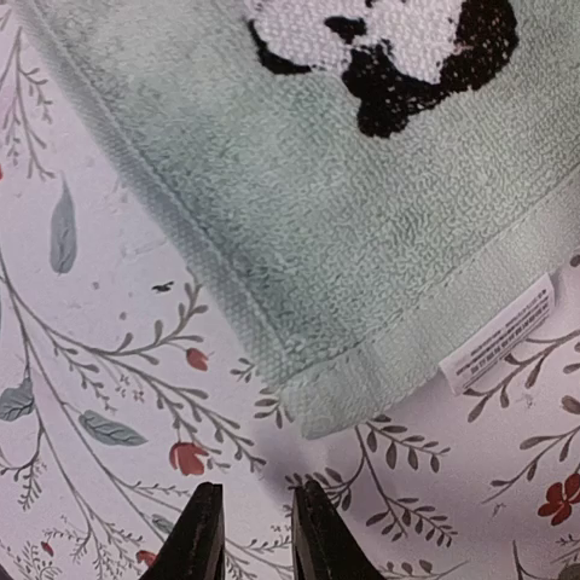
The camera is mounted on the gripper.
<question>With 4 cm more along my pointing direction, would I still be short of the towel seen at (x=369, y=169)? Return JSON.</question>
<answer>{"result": false}</answer>
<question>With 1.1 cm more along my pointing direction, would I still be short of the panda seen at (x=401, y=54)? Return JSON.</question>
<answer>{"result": true}</answer>
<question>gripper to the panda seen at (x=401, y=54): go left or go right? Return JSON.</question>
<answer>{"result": "right"}</answer>
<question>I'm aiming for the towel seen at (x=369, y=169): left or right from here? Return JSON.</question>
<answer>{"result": "right"}</answer>
